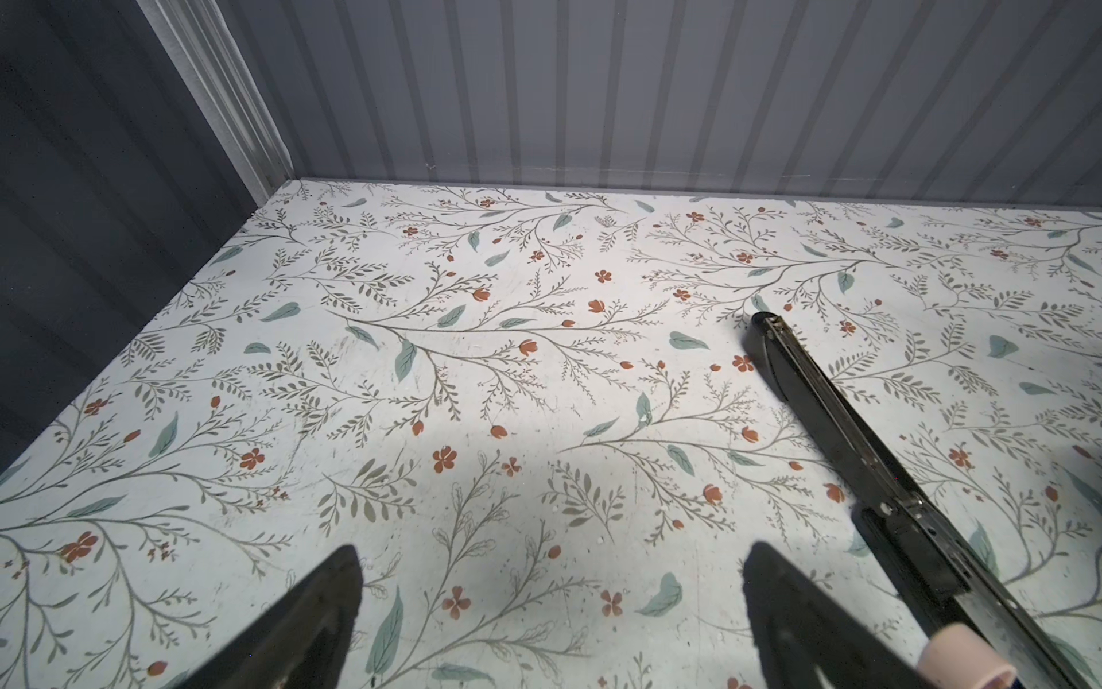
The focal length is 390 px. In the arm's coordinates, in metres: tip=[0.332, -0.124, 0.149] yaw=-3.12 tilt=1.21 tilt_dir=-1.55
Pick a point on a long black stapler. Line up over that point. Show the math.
Long black stapler: pixel (835, 418)
Going straight down, the gripper lands at: (548, 649)
Offset right in the image ≈ 0.184 m
Offset up in the image ≈ 0.106 m
Image right, in the arm's axes = (cos(yaw), sin(yaw)) = (cos(-3.12), sin(-3.12)) = (-1.000, -0.022)
Image up, in the arm's axes = (-sin(yaw), cos(yaw)) = (0.022, -1.000)
Move = offset right × image right + offset up × image up = 0.184 × (-1.000, -0.022) + 0.106 × (0.022, -1.000) = (-0.182, -0.110) m
Goal = tip + move = (0.332, -0.124) + (-0.182, -0.110) = (0.150, -0.234) m
Length of the move = √((-0.182)² + (-0.110)²) = 0.213 m
Lined up before moving (within 0.02 m)? 0.213 ≥ 0.02, so no
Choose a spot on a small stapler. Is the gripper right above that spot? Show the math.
Small stapler: pixel (908, 519)
Going straight down, the gripper lands at: (548, 649)
Offset right in the image ≈ 0.194 m
Offset up in the image ≈ 0.047 m
Image right, in the arm's axes = (cos(yaw), sin(yaw)) = (cos(-3.12), sin(-3.12)) = (-1.000, -0.022)
Image up, in the arm's axes = (-sin(yaw), cos(yaw)) = (0.022, -1.000)
Move = offset right × image right + offset up × image up = 0.194 × (-1.000, -0.022) + 0.047 × (0.022, -1.000) = (-0.193, -0.051) m
Goal = tip + move = (0.332, -0.124) + (-0.193, -0.051) = (0.139, -0.175) m
Length of the move = √((-0.193)² + (-0.051)²) = 0.200 m
Lined up (within 0.02 m)? 0.200 ≥ 0.02, so no
